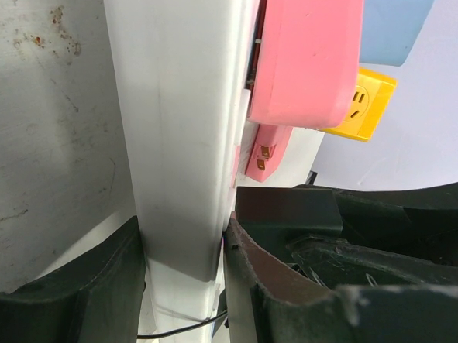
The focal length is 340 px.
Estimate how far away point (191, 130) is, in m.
0.08
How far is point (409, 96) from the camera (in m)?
0.61
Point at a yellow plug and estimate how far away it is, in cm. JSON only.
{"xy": [377, 85], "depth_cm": 28.2}
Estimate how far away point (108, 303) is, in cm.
8.2
